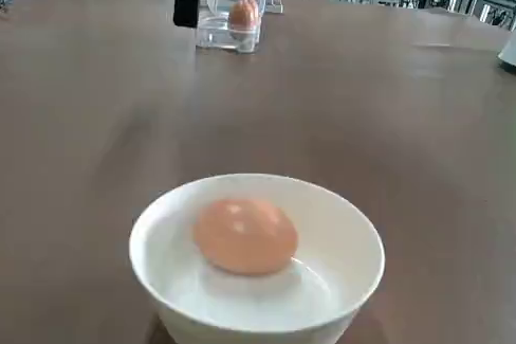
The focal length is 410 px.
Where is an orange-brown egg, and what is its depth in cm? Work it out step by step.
Position in the image: (245, 237)
Opposite edges: (194, 237), (297, 237)
Size in pixels = 297 - 194 = 103 px
Physical size ~ 5.4 cm
Distance from the camera = focal length * physical size / size in pixels = 410 * 5.4 / 103 = 21.5 cm
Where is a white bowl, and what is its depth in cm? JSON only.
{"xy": [217, 311], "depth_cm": 20.3}
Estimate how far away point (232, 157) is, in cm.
35.6
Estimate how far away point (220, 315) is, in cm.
20.1
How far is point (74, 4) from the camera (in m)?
0.814
